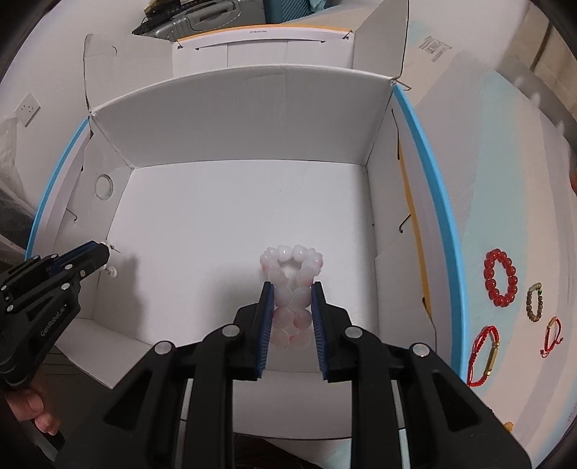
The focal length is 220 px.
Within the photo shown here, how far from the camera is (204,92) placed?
0.162 meters

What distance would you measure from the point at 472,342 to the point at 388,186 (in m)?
0.199

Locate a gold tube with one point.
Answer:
[492, 359]

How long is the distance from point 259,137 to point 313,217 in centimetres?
10.3

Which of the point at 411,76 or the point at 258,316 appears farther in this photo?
the point at 411,76

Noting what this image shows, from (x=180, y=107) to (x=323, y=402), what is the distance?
12.24 inches

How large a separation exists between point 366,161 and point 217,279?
0.205 meters

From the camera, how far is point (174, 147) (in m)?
0.226

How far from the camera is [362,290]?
0.194m

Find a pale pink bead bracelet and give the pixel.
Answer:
[292, 267]

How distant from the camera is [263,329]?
0.081 m

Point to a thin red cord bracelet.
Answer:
(553,336)

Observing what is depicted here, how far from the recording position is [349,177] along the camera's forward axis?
9.41 inches

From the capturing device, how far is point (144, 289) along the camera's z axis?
194 mm

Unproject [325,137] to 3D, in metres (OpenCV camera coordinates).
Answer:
(0.032, -0.101, 0.213)

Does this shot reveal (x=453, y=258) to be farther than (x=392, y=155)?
No

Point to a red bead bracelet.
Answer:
[501, 278]

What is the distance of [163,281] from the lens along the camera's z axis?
7.77 inches

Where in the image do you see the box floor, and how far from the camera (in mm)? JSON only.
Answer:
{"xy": [234, 224], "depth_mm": 220}

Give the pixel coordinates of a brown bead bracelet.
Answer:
[534, 301]

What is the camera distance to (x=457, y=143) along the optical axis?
279mm

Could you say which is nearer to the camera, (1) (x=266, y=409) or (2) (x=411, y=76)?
(1) (x=266, y=409)

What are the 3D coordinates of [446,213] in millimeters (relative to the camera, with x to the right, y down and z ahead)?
(78, -11, 94)
